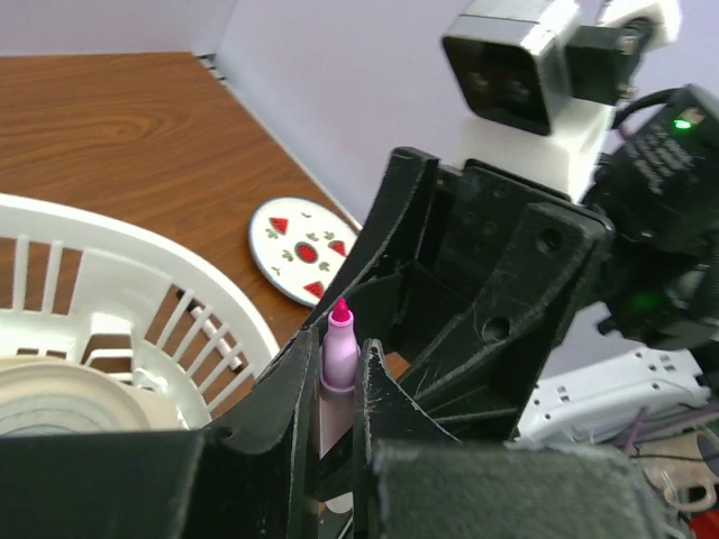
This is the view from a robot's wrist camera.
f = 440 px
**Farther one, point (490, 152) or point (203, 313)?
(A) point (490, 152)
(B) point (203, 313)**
(B)

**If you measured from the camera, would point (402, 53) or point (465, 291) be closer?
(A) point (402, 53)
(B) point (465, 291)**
(B)

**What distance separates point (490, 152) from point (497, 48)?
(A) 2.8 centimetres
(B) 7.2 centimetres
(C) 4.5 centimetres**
(C)

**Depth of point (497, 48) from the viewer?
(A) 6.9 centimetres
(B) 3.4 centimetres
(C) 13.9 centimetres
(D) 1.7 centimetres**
(C)

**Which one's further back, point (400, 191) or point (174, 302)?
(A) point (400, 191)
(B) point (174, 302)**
(B)

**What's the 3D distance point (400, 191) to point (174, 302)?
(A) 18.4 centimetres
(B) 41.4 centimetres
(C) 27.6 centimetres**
(B)

